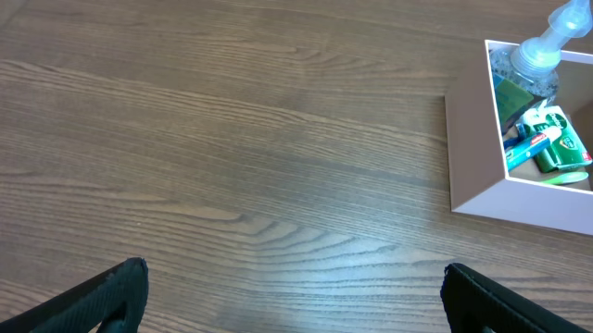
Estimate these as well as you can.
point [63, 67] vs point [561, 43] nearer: point [561, 43]
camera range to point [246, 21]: 20 inches
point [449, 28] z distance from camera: 20 inches
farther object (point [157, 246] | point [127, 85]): point [127, 85]
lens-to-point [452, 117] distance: 16 inches
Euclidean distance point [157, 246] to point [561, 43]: 19 inches
